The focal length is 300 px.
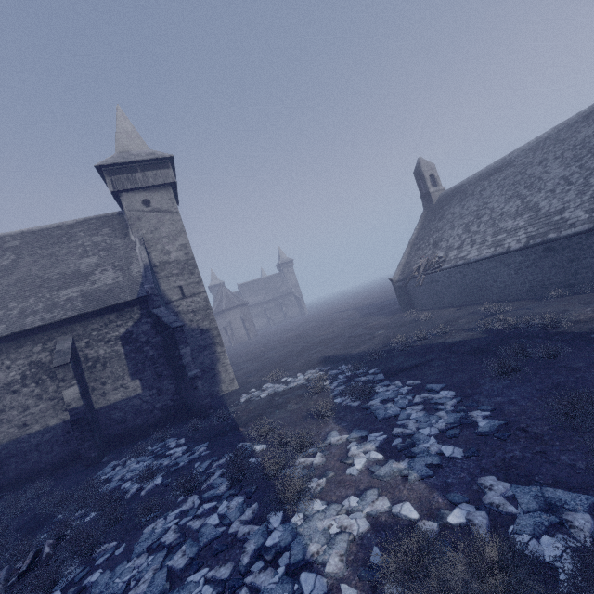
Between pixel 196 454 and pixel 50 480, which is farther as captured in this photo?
pixel 50 480

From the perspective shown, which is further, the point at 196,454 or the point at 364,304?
the point at 364,304

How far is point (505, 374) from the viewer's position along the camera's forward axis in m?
8.37

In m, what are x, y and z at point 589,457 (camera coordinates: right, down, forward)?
(4.86, 2.66, 4.93)

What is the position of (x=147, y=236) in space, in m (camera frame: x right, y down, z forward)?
(-9.28, -3.76, 18.39)

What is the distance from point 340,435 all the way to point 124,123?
2281 cm

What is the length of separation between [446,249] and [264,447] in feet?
64.4

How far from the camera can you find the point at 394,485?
5793mm

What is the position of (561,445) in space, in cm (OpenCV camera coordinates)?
(479, 269, 537)

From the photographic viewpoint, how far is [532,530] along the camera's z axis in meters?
3.98

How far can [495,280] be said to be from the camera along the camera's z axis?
719 inches

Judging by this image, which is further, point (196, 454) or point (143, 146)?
point (143, 146)

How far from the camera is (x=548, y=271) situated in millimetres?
15414

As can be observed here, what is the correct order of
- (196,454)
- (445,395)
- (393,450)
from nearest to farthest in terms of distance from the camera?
(393,450)
(445,395)
(196,454)

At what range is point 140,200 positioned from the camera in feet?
60.7

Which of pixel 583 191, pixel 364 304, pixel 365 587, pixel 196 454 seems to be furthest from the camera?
pixel 364 304

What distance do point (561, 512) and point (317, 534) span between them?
12.0ft

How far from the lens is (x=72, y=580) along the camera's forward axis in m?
6.19

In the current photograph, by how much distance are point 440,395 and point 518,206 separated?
50.5 feet

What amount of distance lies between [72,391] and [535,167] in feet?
92.3

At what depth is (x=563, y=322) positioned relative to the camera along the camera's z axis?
1063 centimetres

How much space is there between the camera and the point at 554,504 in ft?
13.9

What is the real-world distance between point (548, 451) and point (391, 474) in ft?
9.29
